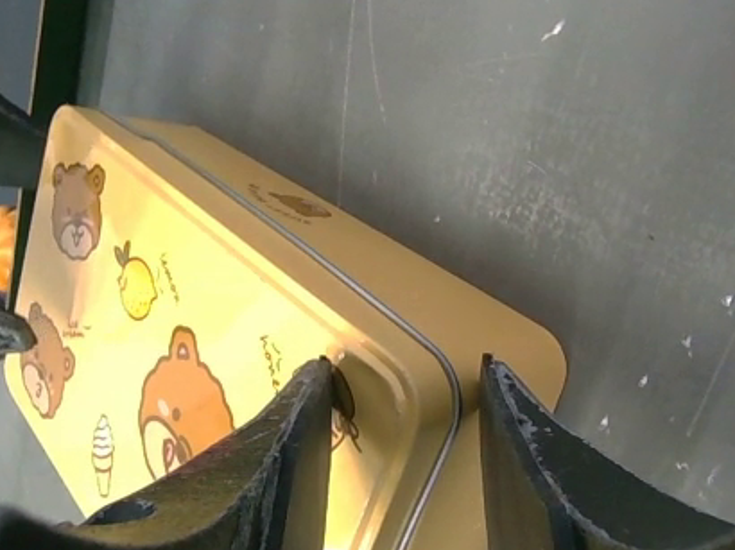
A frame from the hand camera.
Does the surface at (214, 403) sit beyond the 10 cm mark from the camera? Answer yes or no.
Yes
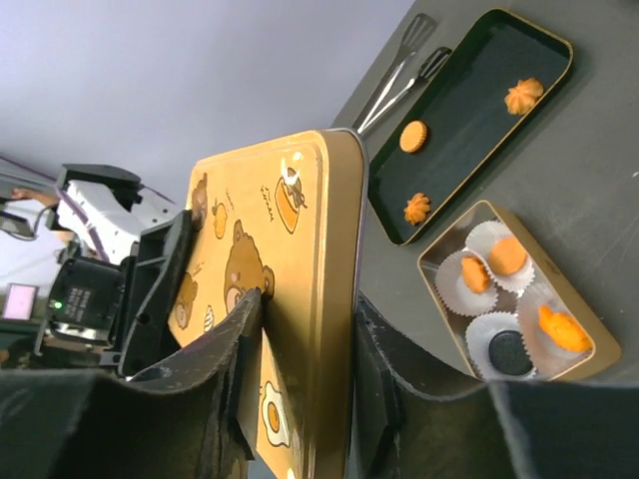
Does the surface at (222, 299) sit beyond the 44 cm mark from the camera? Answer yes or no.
No
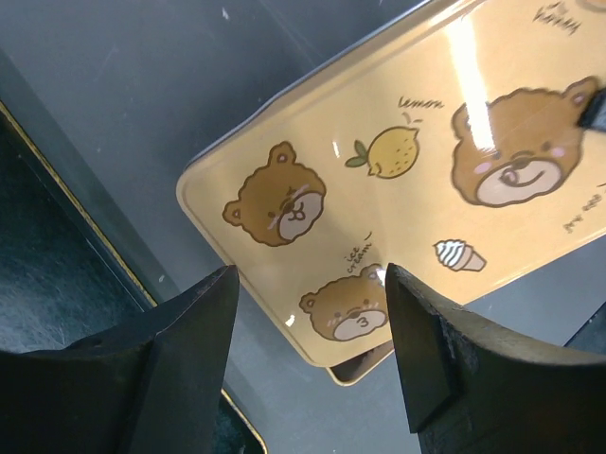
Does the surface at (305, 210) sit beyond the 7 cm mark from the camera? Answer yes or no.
Yes
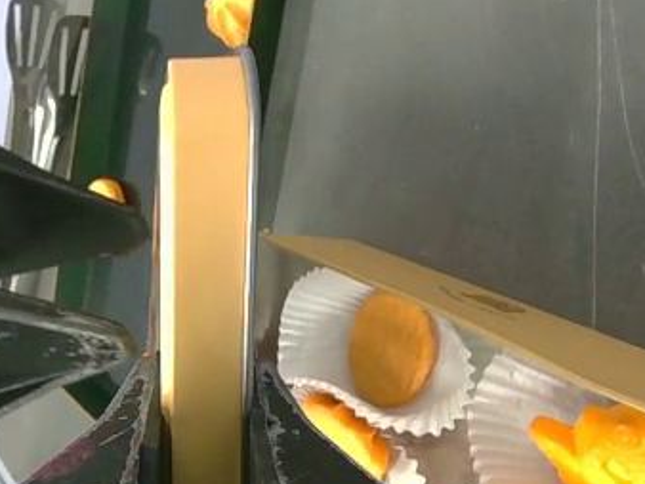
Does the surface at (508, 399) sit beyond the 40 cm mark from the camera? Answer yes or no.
No
